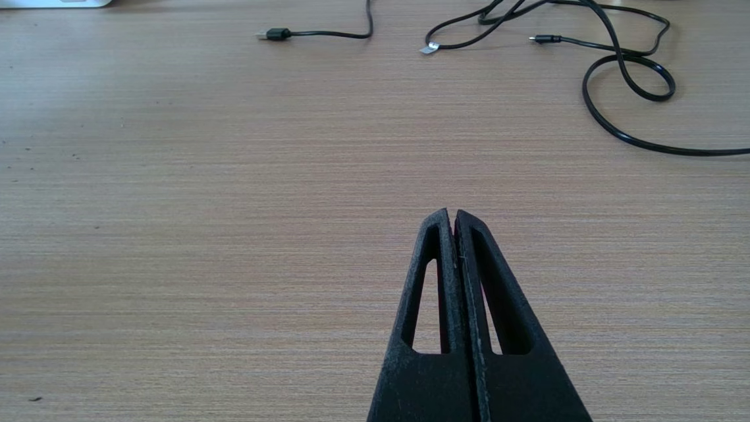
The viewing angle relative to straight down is 44°.
